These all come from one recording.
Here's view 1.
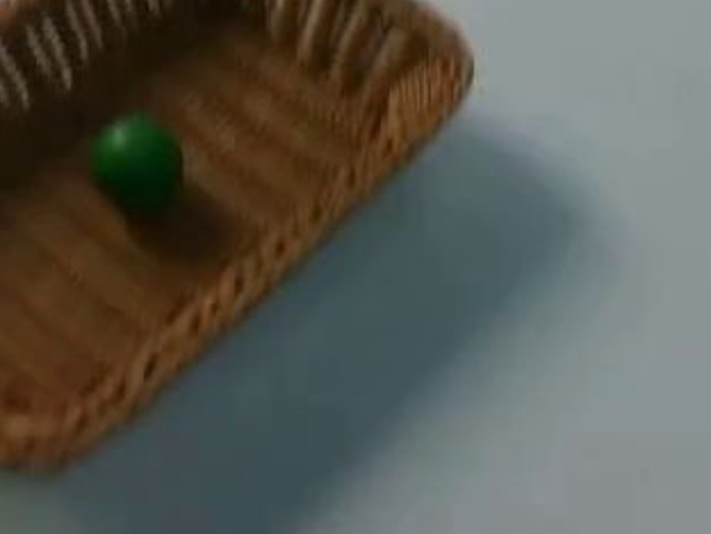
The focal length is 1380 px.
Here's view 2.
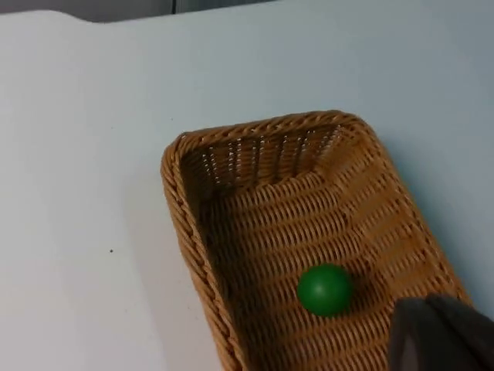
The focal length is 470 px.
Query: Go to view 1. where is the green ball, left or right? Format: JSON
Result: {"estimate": "left"}
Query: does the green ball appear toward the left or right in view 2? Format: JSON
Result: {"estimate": "right"}
